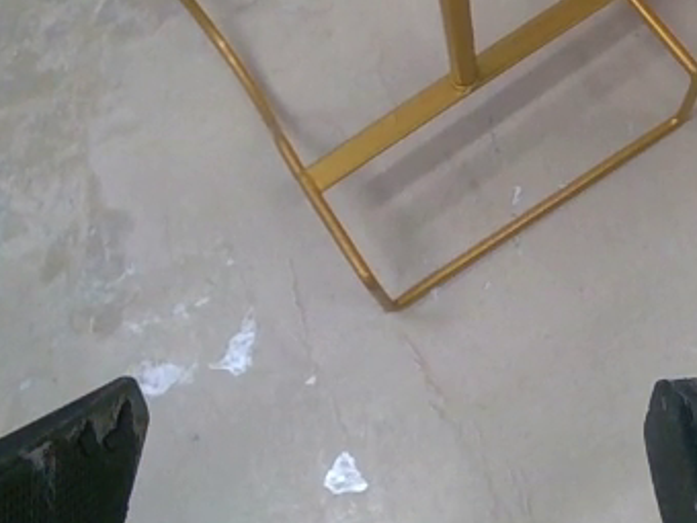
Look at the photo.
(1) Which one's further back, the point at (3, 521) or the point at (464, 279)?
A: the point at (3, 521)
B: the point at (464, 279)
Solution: B
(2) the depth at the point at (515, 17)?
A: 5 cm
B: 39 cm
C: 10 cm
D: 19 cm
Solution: B
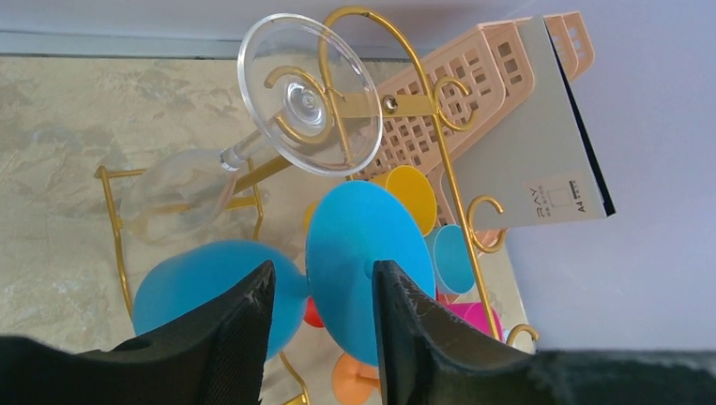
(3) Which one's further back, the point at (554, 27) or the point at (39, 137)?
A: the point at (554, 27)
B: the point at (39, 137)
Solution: A
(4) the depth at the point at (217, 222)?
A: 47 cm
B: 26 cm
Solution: A
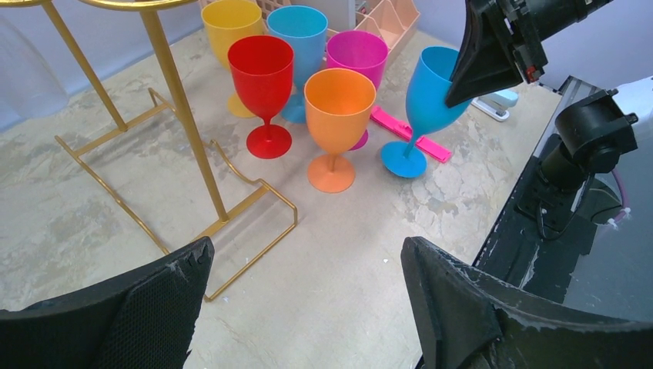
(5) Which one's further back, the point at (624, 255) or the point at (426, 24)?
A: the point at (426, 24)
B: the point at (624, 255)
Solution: A
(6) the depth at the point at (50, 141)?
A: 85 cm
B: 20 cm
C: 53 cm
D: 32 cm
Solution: C
